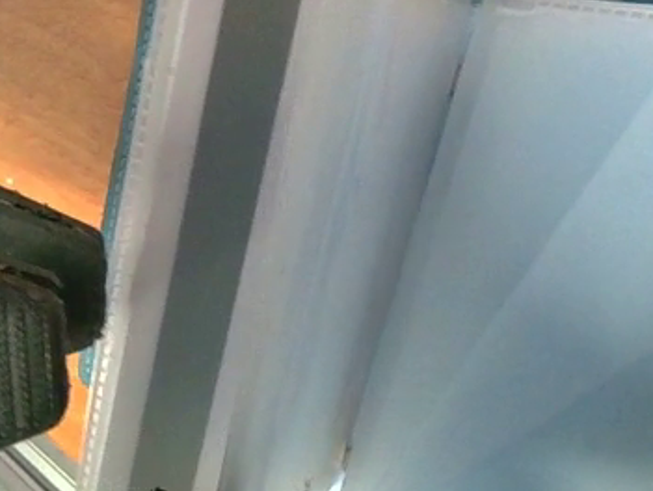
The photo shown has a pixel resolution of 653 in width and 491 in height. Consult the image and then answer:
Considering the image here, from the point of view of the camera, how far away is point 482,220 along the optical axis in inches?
4.49

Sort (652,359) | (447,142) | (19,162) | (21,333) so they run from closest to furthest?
(21,333) < (652,359) < (447,142) < (19,162)

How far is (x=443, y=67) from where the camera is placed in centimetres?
11.4

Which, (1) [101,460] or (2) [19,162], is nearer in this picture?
(1) [101,460]

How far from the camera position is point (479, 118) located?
0.12 m

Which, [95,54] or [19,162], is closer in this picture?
[95,54]

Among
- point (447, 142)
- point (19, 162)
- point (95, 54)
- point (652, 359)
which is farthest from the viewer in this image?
point (19, 162)

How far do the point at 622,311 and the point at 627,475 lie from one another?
0.02m

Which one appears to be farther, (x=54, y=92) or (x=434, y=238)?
(x=54, y=92)

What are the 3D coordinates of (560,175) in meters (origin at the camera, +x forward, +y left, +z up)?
(0.106, -0.032, 0.009)

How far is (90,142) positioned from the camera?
0.19 m

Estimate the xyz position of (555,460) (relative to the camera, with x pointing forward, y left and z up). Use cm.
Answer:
(10.5, -3.1, -3.0)

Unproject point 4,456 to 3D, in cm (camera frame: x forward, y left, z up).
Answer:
(22.5, 10.5, -6.9)

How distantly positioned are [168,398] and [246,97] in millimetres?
46

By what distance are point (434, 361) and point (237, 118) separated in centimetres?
5.0

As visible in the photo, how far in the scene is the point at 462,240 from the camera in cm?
11.6

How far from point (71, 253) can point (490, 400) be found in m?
0.07

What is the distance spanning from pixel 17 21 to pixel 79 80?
3.7cm

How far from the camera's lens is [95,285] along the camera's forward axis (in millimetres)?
94

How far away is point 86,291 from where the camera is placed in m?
0.09

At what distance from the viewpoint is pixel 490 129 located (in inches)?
4.47

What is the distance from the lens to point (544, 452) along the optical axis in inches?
4.19
